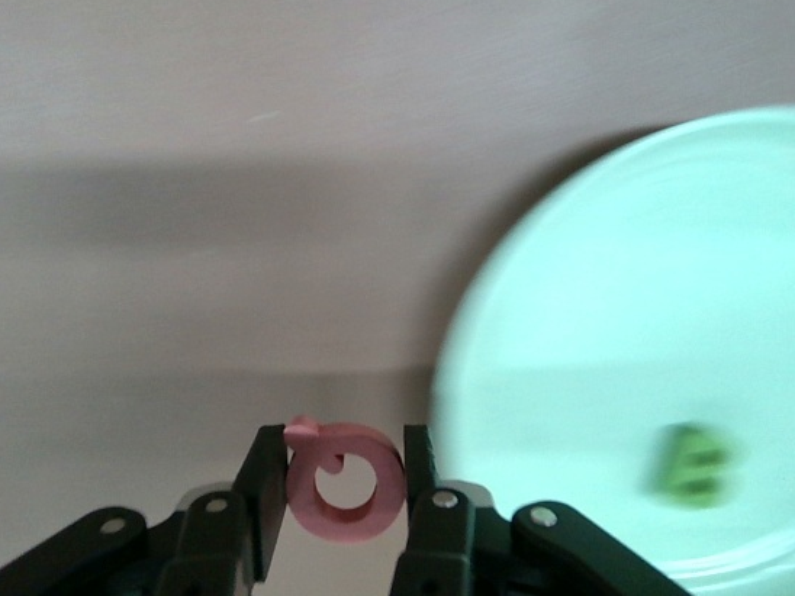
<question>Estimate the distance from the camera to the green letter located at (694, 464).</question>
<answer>20.8 cm</answer>
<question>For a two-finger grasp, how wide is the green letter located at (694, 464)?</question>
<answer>2.3 cm</answer>
